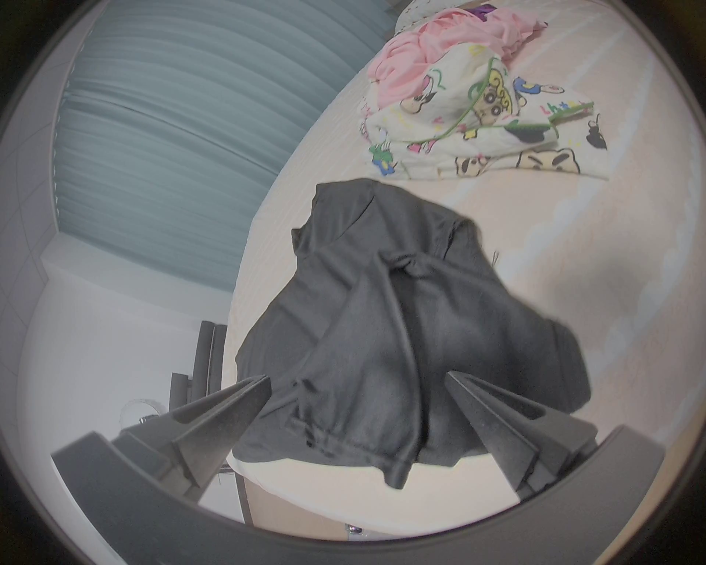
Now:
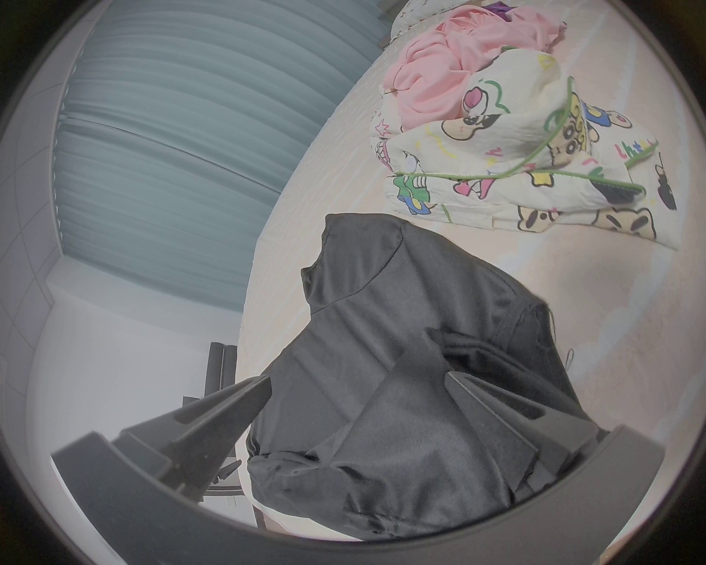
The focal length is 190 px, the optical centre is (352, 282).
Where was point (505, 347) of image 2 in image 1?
[442, 257]
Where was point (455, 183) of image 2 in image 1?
[408, 144]
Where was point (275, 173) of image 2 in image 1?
[273, 154]
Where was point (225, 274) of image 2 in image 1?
[219, 253]
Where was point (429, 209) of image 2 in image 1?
[393, 167]
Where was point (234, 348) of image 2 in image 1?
[224, 326]
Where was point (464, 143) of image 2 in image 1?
[416, 115]
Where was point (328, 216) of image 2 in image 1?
[318, 186]
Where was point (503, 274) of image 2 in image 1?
[443, 208]
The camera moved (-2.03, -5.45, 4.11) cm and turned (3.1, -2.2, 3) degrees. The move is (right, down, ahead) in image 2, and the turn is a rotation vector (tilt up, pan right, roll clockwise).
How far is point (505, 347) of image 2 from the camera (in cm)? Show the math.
Match in image 1: (442, 257)
Lens distortion: too large to triangulate
Depth: about 9.2 cm
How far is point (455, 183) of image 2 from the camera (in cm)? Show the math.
Match in image 1: (408, 144)
Lens distortion: too large to triangulate
Depth: about 11.7 cm
